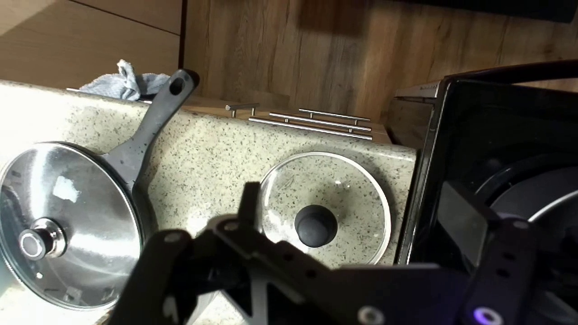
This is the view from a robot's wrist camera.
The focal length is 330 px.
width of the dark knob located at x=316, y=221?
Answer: 0.051 m
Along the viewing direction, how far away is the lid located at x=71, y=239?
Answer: 0.479 m
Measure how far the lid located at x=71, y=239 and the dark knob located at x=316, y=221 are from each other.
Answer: 0.358 m
